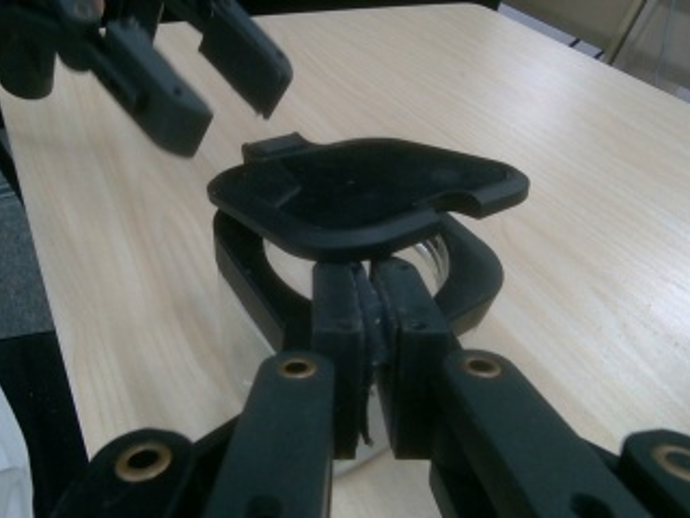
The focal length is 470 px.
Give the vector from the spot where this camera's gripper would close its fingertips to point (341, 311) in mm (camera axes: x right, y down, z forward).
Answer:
(-2, 2, -34)

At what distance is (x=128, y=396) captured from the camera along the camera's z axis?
0.18 metres

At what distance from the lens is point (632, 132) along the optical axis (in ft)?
1.41

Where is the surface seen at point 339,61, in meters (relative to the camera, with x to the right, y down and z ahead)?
(-0.006, -0.189, 0.448)

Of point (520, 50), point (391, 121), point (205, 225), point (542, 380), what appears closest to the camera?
point (542, 380)

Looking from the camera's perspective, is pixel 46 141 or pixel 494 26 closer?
pixel 46 141

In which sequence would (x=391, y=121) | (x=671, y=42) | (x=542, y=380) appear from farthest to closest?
(x=671, y=42) > (x=391, y=121) > (x=542, y=380)

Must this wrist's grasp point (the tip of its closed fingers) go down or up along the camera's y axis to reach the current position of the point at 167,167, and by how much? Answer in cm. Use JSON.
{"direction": "up", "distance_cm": 6.5}

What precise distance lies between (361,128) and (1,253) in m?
1.07

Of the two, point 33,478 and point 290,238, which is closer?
point 290,238

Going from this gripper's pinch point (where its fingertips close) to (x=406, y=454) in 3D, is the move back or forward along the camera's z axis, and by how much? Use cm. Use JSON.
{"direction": "back", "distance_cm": 3.6}

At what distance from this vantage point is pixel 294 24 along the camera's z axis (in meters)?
0.50

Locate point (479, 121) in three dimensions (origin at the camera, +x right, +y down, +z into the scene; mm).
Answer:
(112, -115, 400)

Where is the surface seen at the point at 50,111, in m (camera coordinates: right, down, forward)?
(-0.208, -0.105, 0.317)

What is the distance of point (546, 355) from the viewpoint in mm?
232

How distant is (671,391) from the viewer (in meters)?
0.23

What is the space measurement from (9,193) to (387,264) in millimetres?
1433

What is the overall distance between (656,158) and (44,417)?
47.8 centimetres

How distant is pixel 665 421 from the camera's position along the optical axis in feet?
0.70

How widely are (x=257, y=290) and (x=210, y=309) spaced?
5.05 inches

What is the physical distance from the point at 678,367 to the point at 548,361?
0.07 m

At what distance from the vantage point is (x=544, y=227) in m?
0.31

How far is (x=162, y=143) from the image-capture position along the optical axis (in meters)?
0.15

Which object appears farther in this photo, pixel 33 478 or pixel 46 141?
pixel 46 141

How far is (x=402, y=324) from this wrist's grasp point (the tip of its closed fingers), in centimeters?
3.9

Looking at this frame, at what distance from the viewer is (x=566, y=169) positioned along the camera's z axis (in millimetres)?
364

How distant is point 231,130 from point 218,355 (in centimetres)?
18.9
